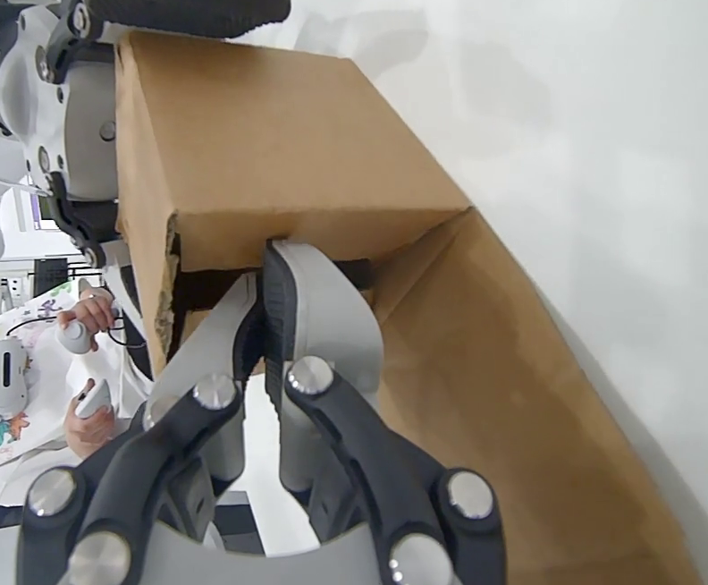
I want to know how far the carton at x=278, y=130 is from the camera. 10.6 centimeters.
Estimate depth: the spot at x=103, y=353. 78.6 centimeters.
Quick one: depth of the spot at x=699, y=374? 8.1 centimeters.
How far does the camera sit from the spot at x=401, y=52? 13.2 centimeters.
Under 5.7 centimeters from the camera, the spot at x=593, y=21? No.
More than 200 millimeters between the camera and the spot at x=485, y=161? No.
